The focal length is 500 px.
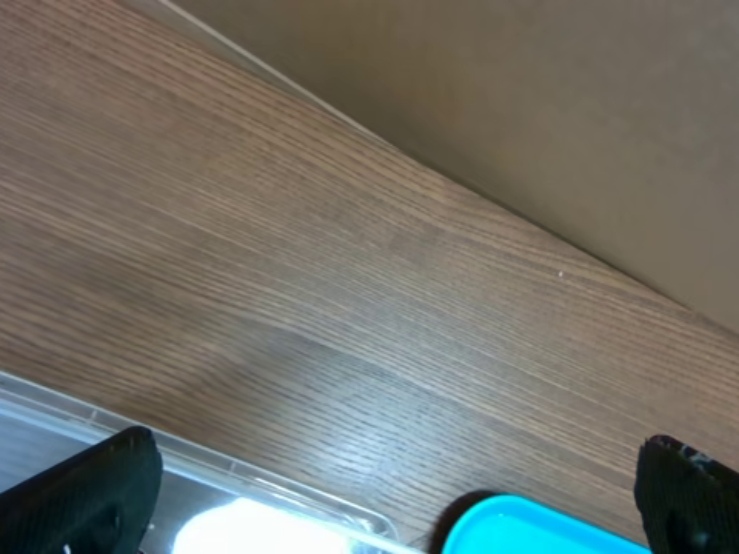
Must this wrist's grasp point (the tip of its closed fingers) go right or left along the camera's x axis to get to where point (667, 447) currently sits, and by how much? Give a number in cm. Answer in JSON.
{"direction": "right", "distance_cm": 4.7}

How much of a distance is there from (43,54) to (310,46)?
18.2 cm

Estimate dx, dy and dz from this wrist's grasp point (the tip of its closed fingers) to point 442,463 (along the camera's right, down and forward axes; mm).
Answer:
(47, 98, 253)

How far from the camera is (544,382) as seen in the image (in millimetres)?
385

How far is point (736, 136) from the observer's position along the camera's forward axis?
26.3cm

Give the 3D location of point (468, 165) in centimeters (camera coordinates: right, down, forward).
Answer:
(8.0, -9.0, 39.8)

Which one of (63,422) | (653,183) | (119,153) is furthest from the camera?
(119,153)

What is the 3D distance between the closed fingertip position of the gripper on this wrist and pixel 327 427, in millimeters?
252

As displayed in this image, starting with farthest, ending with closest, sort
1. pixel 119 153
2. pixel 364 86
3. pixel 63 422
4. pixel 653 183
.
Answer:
pixel 364 86 → pixel 119 153 → pixel 653 183 → pixel 63 422

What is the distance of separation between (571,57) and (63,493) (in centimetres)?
29.6

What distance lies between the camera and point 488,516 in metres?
0.342

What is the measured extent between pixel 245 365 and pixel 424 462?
13.9 centimetres

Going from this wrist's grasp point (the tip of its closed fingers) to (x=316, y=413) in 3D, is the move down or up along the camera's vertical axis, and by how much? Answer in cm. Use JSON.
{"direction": "down", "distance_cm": 5.7}

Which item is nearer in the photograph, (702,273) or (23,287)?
(23,287)

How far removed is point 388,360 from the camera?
359mm

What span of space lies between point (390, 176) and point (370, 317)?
0.380 ft

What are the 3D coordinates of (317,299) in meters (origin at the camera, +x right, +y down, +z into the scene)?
(-0.036, 0.016, 0.358)

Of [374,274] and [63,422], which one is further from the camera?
[374,274]

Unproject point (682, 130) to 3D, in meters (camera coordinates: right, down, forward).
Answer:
(0.181, -0.085, 0.277)

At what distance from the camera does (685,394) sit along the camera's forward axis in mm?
416

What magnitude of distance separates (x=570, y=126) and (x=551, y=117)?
0.013 meters

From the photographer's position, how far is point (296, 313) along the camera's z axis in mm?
351

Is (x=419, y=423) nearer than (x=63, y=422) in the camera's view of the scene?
No

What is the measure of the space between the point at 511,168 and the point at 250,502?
295 millimetres

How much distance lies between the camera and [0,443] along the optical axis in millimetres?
287

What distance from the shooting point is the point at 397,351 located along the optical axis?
362mm

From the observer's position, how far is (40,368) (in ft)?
1.001
